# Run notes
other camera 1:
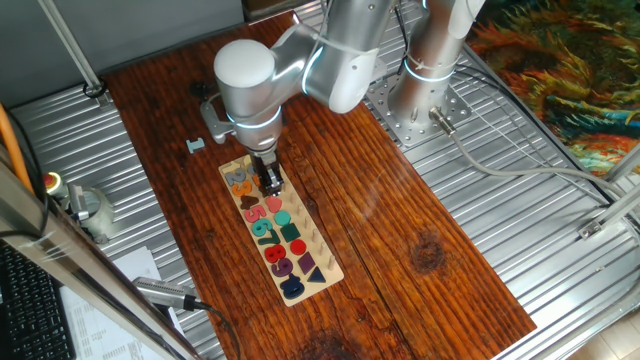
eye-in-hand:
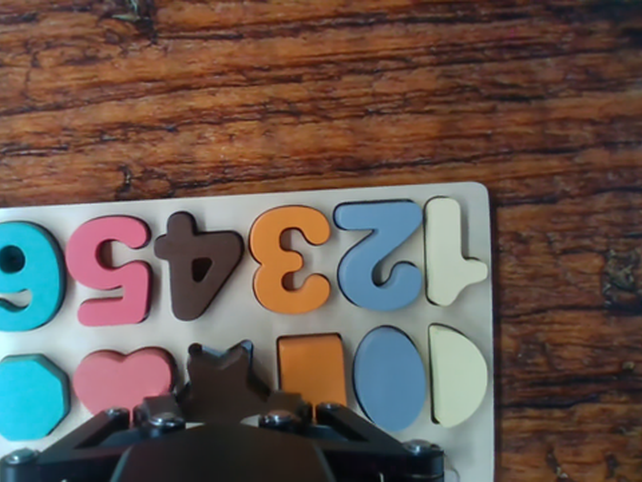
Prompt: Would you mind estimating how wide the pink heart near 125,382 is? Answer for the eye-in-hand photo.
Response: 2 centimeters

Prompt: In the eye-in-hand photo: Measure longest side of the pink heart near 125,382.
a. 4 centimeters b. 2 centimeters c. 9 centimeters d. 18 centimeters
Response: a

